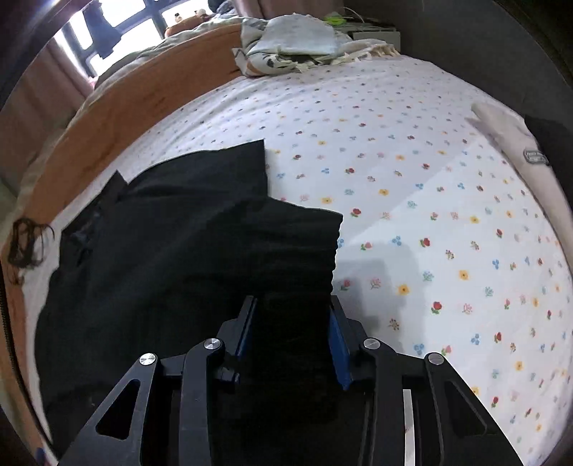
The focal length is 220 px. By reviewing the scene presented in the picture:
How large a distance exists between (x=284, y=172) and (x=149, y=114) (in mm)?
452

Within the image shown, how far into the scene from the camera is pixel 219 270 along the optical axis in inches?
4.96

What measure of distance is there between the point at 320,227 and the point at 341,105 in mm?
185

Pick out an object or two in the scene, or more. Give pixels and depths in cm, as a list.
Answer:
- orange cover [125,108]: 33.7 cm
- cloth [179,233]: 15.3 cm
- floral sheet [412,179]: 14.9 cm

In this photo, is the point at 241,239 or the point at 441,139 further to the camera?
the point at 441,139

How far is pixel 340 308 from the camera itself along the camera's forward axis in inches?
4.01

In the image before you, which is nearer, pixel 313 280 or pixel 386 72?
pixel 313 280

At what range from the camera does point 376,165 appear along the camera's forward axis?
16.4 centimetres

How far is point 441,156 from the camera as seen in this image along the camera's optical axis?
0.153 metres

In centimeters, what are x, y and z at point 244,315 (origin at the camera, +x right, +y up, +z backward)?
(-2.0, -3.0, -9.7)

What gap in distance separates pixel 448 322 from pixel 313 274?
0.087m

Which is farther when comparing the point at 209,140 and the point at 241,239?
the point at 209,140

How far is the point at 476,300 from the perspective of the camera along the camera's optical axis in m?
0.099

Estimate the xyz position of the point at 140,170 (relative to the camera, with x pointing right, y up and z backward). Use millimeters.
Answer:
(-232, 122, -271)

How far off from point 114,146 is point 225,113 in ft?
1.099

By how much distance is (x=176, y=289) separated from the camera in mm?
126

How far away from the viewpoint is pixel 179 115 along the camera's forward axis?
329mm

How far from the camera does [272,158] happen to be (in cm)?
19.7
